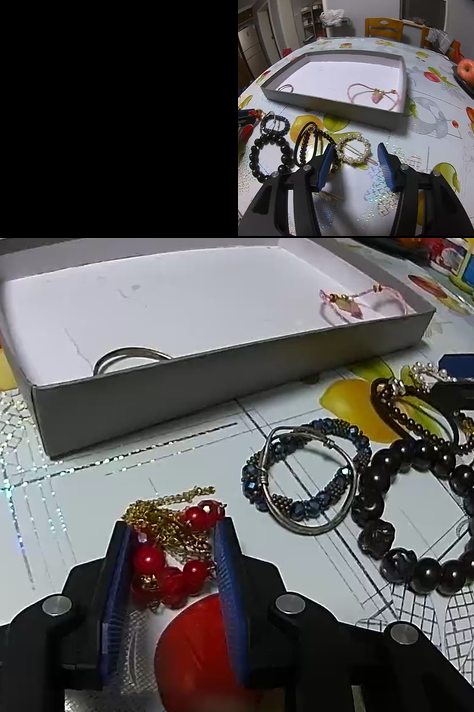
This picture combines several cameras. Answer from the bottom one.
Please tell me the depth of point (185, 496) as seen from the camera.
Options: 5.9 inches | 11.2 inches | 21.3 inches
5.9 inches

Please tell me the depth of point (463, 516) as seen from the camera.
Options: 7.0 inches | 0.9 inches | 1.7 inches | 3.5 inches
7.0 inches

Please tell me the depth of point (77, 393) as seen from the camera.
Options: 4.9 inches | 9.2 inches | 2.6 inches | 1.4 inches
4.9 inches

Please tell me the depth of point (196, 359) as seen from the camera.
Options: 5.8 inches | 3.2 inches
5.8 inches

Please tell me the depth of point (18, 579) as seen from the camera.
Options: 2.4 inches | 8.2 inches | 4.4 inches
4.4 inches

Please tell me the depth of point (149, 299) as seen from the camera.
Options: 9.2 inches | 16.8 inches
9.2 inches

